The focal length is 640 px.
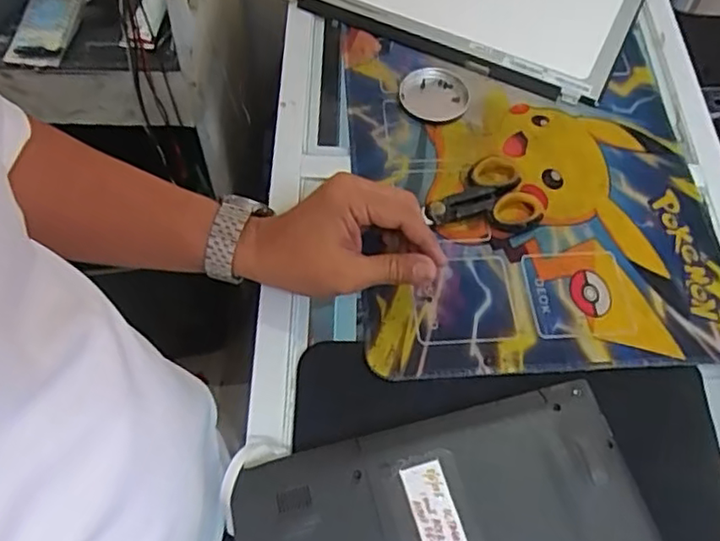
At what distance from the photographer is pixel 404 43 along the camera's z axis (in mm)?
621

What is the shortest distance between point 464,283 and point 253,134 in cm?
88.0

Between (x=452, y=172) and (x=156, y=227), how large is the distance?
0.25 m

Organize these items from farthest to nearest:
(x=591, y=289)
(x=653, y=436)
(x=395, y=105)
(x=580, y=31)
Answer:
(x=580, y=31)
(x=395, y=105)
(x=591, y=289)
(x=653, y=436)

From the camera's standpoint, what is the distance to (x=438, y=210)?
0.51 m

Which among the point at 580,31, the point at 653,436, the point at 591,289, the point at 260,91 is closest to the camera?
the point at 653,436

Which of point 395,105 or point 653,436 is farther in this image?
point 395,105

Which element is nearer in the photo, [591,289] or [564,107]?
[591,289]

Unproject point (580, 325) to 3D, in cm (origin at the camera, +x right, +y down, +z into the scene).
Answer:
(16.4, 4.1, 47.9)

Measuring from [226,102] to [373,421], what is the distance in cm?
95.2

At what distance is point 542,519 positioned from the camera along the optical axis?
0.39m

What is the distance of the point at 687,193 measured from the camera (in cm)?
54.1

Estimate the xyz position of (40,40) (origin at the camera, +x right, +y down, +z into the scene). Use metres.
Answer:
(-0.505, -0.363, 1.019)

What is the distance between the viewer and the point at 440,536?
38.4 centimetres

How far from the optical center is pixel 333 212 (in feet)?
1.39

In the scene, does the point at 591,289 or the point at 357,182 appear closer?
the point at 357,182

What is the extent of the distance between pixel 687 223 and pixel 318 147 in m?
0.32

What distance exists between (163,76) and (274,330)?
2.264ft

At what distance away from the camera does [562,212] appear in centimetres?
52.8

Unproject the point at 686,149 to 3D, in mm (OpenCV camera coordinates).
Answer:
(289, -107, 568)

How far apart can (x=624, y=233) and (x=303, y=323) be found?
0.27m

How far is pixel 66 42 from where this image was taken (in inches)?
41.00

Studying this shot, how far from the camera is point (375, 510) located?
1.288ft
